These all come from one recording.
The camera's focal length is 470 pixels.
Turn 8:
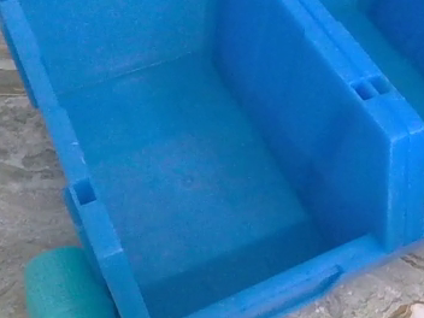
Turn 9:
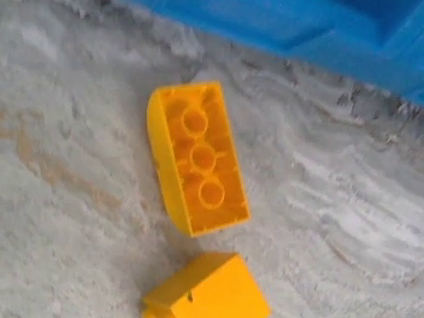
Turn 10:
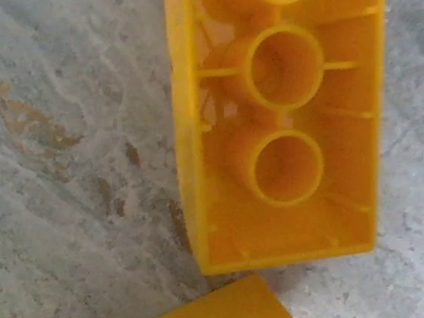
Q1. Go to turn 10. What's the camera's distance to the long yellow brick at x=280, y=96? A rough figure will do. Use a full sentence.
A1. The long yellow brick at x=280, y=96 is at a depth of 8 centimetres.

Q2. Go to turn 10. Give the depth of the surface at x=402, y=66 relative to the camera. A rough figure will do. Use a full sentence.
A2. Along the camera's viewing axis, the surface at x=402, y=66 is 10 centimetres out.

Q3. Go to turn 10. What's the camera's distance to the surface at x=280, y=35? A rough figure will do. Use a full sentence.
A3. In camera coordinates, the surface at x=280, y=35 has a depth of 8 centimetres.

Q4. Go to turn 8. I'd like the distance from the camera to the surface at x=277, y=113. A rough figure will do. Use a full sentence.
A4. Measured from the camera, the surface at x=277, y=113 is 32 centimetres away.

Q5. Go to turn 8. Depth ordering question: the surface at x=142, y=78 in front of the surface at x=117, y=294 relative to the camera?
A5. no

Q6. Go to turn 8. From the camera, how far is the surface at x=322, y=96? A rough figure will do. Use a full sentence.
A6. The depth at the surface at x=322, y=96 is 26 centimetres.

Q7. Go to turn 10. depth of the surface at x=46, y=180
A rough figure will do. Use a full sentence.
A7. Looking through the camera, the surface at x=46, y=180 is about 9 centimetres away.

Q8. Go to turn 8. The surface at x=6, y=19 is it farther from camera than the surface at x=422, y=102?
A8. no

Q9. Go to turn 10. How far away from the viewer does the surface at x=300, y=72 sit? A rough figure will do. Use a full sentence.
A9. The depth at the surface at x=300, y=72 is 8 centimetres.

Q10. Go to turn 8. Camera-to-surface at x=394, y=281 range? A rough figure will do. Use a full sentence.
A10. From the lens, the surface at x=394, y=281 is about 30 centimetres away.

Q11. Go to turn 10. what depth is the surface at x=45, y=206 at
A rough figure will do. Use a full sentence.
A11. The surface at x=45, y=206 is at a depth of 9 centimetres.

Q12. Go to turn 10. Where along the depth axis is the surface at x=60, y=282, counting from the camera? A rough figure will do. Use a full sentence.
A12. The surface at x=60, y=282 has a depth from the camera of 9 centimetres.

